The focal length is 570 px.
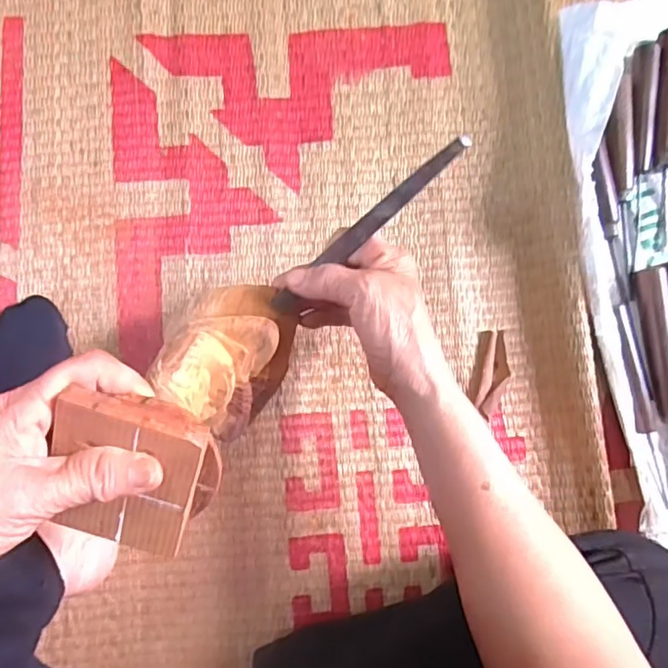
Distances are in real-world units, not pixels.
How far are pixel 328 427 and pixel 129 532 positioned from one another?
19.8 cm

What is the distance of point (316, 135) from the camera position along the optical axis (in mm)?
477

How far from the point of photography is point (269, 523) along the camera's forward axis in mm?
447

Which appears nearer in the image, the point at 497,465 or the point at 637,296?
the point at 497,465

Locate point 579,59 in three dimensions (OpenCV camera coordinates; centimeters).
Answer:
(18.8, -21.1, 43.6)

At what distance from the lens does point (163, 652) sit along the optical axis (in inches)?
17.06

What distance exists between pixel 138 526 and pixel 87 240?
0.887 feet

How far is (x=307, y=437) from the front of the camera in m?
0.454

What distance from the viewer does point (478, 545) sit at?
319 millimetres

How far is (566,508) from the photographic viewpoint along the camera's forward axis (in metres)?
0.449

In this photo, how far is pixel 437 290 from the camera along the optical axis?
46.4 cm

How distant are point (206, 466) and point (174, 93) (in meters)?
0.334

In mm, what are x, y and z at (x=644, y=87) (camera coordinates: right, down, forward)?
(253, -201, 462)

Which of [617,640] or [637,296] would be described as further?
[637,296]

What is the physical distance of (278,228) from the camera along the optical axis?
0.470 m

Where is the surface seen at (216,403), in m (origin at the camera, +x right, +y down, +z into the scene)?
(-0.078, 0.046, 0.378)

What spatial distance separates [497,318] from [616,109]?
194 mm

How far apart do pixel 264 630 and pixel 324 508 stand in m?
0.102

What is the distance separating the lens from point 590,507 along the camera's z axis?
438 millimetres

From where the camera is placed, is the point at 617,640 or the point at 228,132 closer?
the point at 617,640

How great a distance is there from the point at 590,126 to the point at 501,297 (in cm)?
14.3
